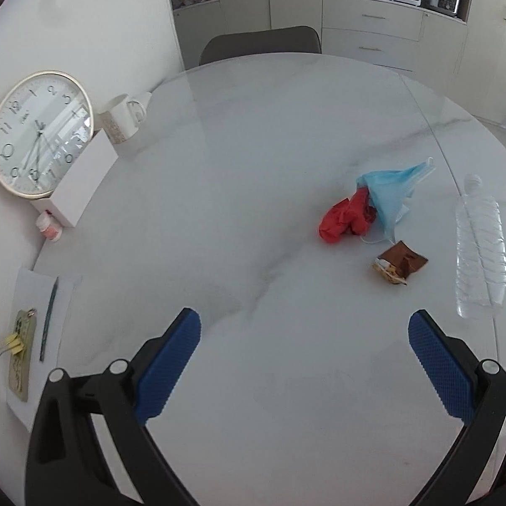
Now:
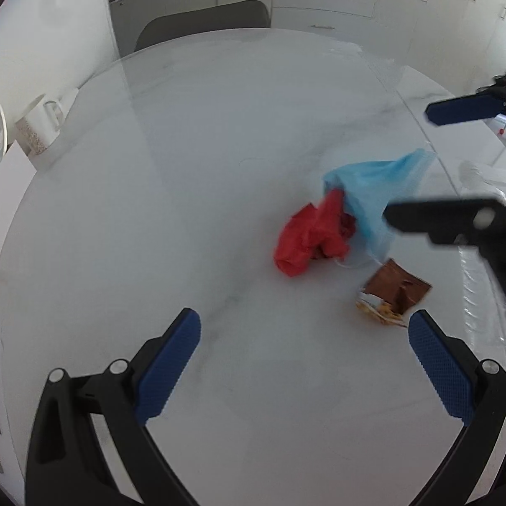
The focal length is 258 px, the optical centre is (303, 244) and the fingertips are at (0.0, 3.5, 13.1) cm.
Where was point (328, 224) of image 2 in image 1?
[356, 208]
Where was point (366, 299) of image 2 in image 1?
[379, 262]
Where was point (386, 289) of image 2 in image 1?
[394, 257]
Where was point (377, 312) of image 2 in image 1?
[386, 271]
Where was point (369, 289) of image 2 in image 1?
[382, 257]
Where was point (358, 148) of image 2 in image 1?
[385, 162]
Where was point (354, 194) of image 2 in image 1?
[374, 191]
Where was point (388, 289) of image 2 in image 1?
[395, 258]
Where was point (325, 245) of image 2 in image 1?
[354, 223]
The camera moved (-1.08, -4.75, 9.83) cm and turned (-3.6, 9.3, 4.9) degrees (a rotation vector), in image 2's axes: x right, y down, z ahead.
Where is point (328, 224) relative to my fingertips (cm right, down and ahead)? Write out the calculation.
In image 1: (356, 208)
Lens distortion: small
Without the rotation = (356, 208) rotated by (3.6, -9.3, -4.9) degrees = (310, 190)
Disparity in y = 190 - 224 = -34 px
Pixels from centre = 190 - 244 = -54 px
Depth = (focal length × move down - pixels from centre × move ahead) / disparity = (258 × (-4.75) - (-54) × 9.83) / (-34) = (-1225.5 - (-530.82)) / (-34) = -694.68 / (-34) = 20.4 cm
Right of the camera = (x - centre x) × depth / focal length = (328 - 303) × 20.4 / 258 = 2.0 cm
Down from the camera = (y - centre y) × depth / focal length = (224 - 244) × 20.4 / 258 = -1.6 cm
Offset = (right, down, depth) - fingertips = (2.0, -1.6, 20.4) - (0.0, 3.5, 13.1) = (2.0, -5.1, 7.3) cm
If I closed now, would that point be between the fingertips? no
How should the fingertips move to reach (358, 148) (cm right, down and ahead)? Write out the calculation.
In image 1: (385, 162)
Lens distortion: too large to triangulate
Depth by eye ≈ 30.7 cm
Right of the camera ≈ 6.9 cm
Down from the camera ≈ -12.1 cm
Offset = (right, down, depth) - fingertips = (6.9, -12.1, 30.7) - (0.0, 3.5, 13.1) = (6.9, -15.6, 17.6) cm
If I closed now, would that point be between the fingertips? no
